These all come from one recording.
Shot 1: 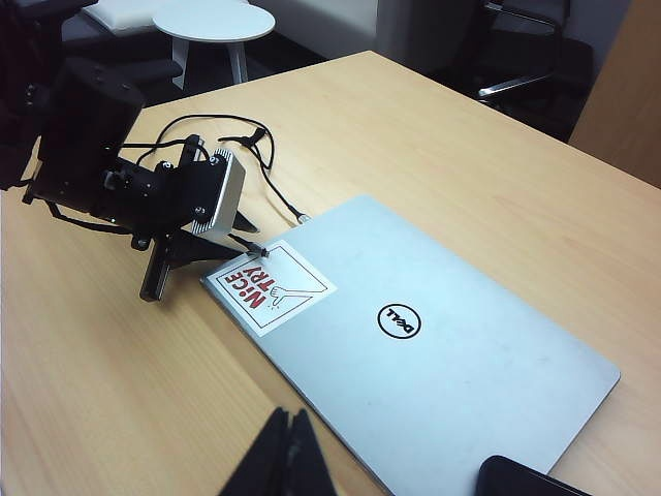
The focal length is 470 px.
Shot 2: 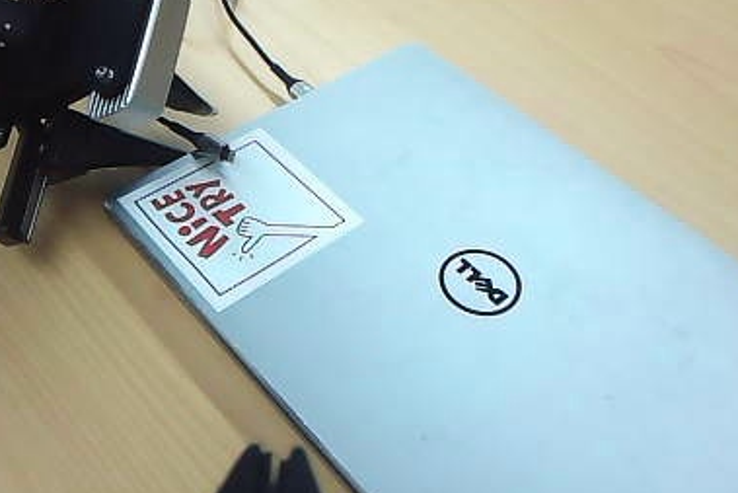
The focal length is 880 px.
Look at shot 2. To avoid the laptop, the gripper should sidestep left.
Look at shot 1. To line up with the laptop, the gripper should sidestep right.
